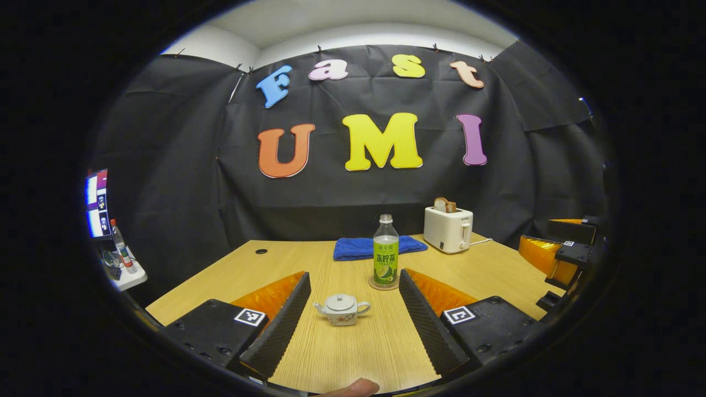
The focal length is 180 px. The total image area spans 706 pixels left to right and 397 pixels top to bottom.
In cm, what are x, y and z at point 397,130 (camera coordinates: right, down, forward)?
(20.1, -35.5, 69.6)

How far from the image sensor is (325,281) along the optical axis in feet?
1.391

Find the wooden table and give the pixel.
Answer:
(353,353)

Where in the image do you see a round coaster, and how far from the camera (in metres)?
[385, 288], 0.372 metres

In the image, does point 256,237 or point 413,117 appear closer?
point 413,117

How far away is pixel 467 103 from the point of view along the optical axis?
2.064 feet

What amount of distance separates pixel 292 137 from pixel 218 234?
2.247 ft

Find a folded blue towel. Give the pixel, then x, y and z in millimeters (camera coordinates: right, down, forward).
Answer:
(355, 249), at (12, 182, 583)

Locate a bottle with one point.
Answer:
(122, 249)

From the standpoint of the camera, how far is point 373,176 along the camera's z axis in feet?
2.378

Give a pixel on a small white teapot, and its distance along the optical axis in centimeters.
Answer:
(342, 309), 23.4 centimeters

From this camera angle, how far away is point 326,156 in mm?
746

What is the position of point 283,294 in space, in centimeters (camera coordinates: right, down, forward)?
(-4.9, 7.4, 10.2)

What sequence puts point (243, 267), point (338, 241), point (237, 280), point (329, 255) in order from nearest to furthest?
point (237, 280)
point (243, 267)
point (329, 255)
point (338, 241)

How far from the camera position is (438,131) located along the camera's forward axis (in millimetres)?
668

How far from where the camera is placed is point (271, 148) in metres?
0.762

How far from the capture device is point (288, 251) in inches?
25.20

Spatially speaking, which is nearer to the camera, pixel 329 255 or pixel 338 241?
pixel 329 255

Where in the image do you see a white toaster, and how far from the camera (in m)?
(448, 229), 0.501 m

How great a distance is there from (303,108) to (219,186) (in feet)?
2.090

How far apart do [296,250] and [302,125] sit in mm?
646

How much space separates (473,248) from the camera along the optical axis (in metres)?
0.512

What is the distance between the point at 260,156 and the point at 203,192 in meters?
0.366
